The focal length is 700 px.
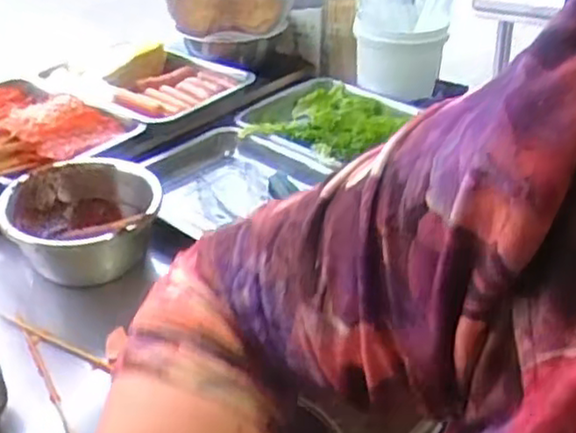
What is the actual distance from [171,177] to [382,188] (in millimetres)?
793

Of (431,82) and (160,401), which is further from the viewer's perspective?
(431,82)

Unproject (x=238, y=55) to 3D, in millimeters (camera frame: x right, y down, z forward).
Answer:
(-94, -306, 1330)

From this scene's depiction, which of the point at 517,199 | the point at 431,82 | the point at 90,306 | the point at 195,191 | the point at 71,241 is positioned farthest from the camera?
the point at 431,82

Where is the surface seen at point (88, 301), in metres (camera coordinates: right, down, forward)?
(-0.254, 0.108, 0.870)

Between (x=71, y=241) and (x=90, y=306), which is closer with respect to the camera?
(x=71, y=241)

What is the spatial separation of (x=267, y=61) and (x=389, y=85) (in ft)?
0.866

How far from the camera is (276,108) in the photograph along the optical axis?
124.7 centimetres

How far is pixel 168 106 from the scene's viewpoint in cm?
114.0

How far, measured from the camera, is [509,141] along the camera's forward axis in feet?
0.711

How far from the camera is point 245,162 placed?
43.52 inches

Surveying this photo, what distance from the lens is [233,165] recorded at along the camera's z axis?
43.60 inches

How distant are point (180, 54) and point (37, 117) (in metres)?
0.388

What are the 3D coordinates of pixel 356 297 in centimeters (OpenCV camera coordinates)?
(2.8, 3.3, 28.3)

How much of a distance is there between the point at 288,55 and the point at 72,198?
64.8cm

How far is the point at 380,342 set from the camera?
27.9 centimetres

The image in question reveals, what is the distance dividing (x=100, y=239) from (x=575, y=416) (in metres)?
0.647

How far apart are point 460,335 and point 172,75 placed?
1112 mm

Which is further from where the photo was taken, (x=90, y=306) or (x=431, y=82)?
(x=431, y=82)

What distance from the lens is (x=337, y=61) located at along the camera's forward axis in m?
1.443

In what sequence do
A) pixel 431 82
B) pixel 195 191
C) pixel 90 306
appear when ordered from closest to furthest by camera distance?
pixel 90 306 → pixel 195 191 → pixel 431 82

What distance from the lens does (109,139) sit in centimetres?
104.9

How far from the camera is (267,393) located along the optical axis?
0.338 metres
